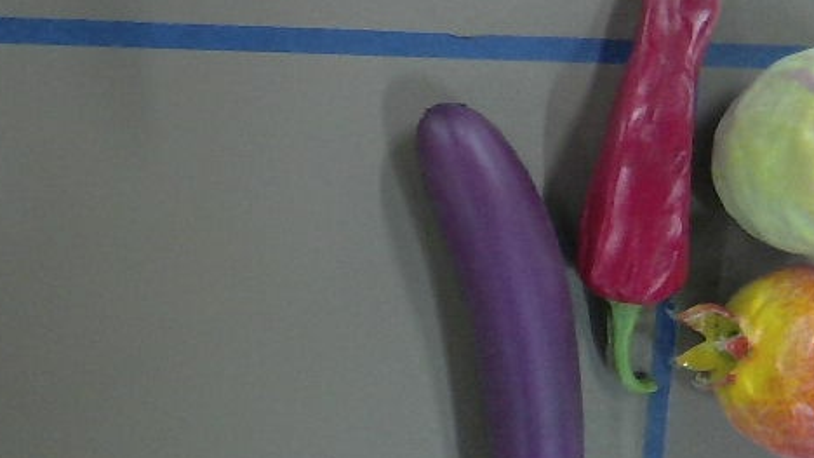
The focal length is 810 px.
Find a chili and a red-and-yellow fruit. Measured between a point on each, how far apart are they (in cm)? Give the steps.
Chili: at (646, 169), depth ≈ 30.3 cm
Red-and-yellow fruit: at (797, 359), depth ≈ 29.2 cm
Difference in the image plane ≈ 8.6 cm
Depth difference = 30.3 − 29.2 = 1.1 cm
Distance = √(difference in the image plane² + depth difference²) = √(8.6² + 1.1²) = 8.7 cm
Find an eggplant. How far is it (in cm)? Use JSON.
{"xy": [519, 345], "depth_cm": 30.6}
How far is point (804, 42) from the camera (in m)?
0.340
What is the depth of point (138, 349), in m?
0.327
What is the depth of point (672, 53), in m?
0.304
